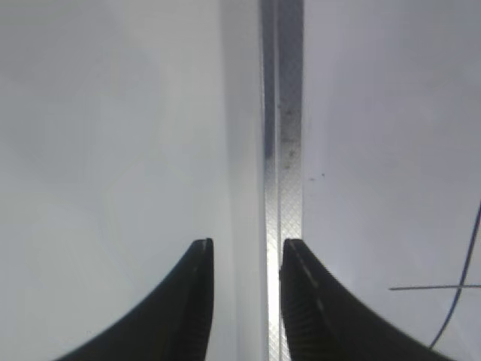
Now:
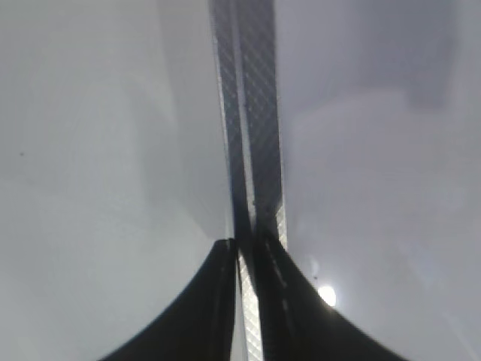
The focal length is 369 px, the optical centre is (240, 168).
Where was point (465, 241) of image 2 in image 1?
[441, 159]
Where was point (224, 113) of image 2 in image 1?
[258, 41]
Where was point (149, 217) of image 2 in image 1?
[191, 126]
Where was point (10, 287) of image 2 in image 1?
[75, 179]
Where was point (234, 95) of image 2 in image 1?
[268, 26]
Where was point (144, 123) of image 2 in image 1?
[195, 47]
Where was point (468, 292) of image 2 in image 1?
[442, 204]
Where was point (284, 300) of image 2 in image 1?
on the gripper
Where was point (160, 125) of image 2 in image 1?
[207, 49]
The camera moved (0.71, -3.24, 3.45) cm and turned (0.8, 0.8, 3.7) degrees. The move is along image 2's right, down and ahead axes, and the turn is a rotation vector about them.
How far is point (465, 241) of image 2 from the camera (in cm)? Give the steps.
Same point in image 1: (441, 159)
Lens distortion: small
With the camera's turn undone = (441, 159) rotated by (-0.8, -0.8, -3.7) degrees = (433, 152)
Disparity in y = 152 - 241 = -89 px
Pixels from centre = 152 - 168 = -16 px
Depth = (focal length · move down - pixels from centre · move ahead) / disparity = (369 · (-3.24) - (-16) · 3.45) / (-89) = (-1195.56 - (-55.2)) / (-89) = -1140.36 / (-89) = 12.8 cm
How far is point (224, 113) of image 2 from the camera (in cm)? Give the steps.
Same point in image 1: (258, 41)
Lens distortion: small
With the camera's turn undone = (258, 41) rotated by (-0.8, -0.8, -3.7) degrees = (245, 46)
Disparity in y = 46 - 113 = -67 px
Pixels from centre = 46 - 168 = -122 px
Depth = (focal length · move down - pixels from centre · move ahead) / disparity = (369 · (-3.24) - (-122) · 3.45) / (-67) = (-1195.56 - (-420.9)) / (-67) = -774.66 / (-67) = 11.6 cm
